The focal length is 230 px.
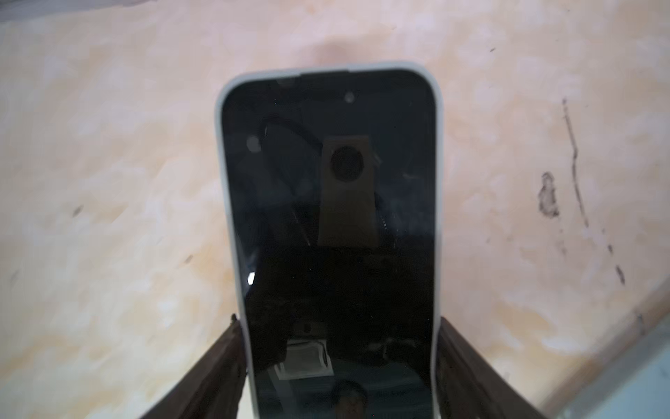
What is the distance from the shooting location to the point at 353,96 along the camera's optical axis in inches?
3.26

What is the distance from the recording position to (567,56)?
5.20 inches

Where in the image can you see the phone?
[328,217]

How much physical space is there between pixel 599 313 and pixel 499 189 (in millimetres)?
70

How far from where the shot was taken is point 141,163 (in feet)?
0.459

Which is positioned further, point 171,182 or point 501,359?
point 171,182

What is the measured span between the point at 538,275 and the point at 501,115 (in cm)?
8.1

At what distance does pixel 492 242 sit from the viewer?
0.390 feet

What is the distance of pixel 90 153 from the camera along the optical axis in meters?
0.144

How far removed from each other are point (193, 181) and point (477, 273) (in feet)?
0.528

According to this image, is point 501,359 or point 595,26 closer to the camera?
point 501,359

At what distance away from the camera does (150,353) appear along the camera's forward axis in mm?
123

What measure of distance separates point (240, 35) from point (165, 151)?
0.083m

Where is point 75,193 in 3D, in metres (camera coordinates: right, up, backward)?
(-0.159, 0.006, -0.140)

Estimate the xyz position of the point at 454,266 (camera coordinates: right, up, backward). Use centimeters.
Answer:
(5.7, -2.9, -11.8)

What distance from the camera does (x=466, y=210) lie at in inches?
4.81

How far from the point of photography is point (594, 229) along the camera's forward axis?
0.384ft
